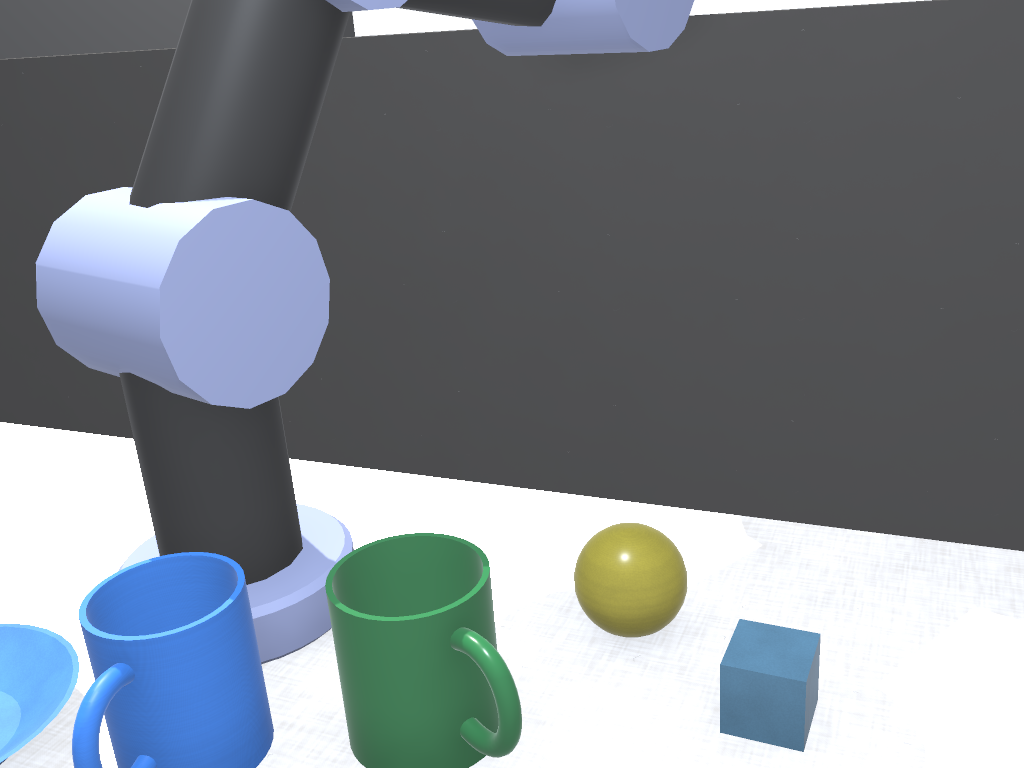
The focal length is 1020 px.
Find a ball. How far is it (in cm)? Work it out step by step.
Location: (630, 580)
Edge pixels: (590, 539), (670, 620)
Size in pixels = √((670 - 590)² + (620 - 539)²) = 114 px
Physical size ≈ 5.7 cm
Depth = focal length · physical size / size in pixels = 1020 · 5.7 / 114 = 51.0 cm
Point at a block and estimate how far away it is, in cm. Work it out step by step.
Location: (769, 684)
Edge pixels: (758, 741), (779, 626)
Size in pixels = √((779 - 758)² + (741 - 626)²) = 117 px
Physical size ≈ 5.2 cm
Depth = focal length · physical size / size in pixels = 1020 · 5.2 / 117 = 45.3 cm
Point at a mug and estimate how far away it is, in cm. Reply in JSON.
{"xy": [421, 657], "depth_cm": 43.2}
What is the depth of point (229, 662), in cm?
44.7
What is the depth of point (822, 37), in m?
0.660
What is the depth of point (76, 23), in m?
2.262
